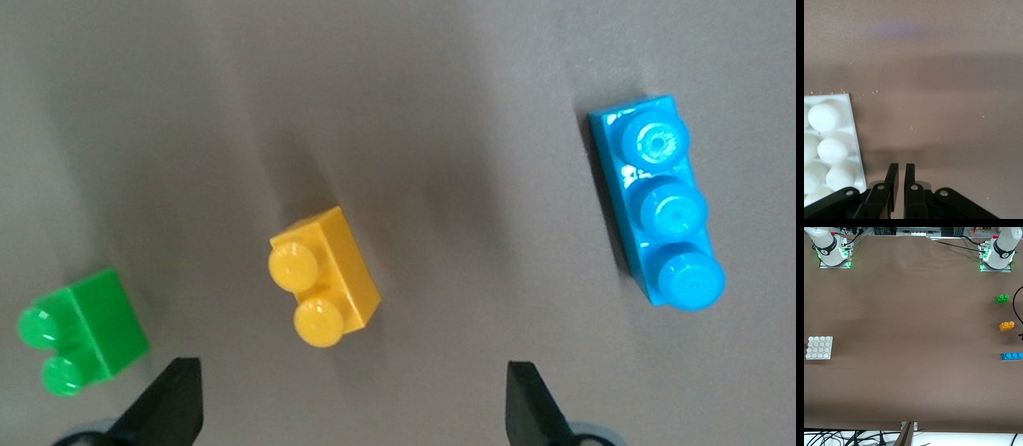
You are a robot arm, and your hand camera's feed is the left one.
> Please state the horizontal and vertical adjustment that aligns the gripper's axis with the yellow block at <325, 277>. [inches] Use a full sentence.
Move 0.9 inches to the left and 0.0 inches up to align with the yellow block at <325, 277>.
> Is the yellow block at <325, 277> beyond where the jaws end up after a 9 inches advance along their pointing direction? (yes/no)
No
> Tell me whether the green brick at <79, 333> is left or right of the end effector. Tell me briefly.
Going by the photo, left.
> Along the approach direction, how far must the gripper still advance to reach the green brick at <79, 333> (inches)? Tell me briefly.
Still 5.8 inches.
